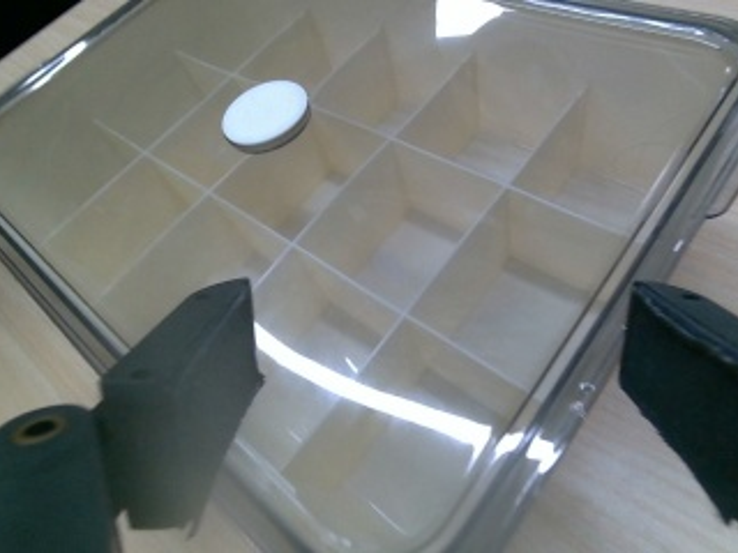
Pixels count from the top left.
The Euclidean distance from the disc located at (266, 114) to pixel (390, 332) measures 9.6 centimetres.
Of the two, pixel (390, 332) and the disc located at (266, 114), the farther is the disc located at (266, 114).
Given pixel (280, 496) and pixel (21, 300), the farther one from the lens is pixel (21, 300).
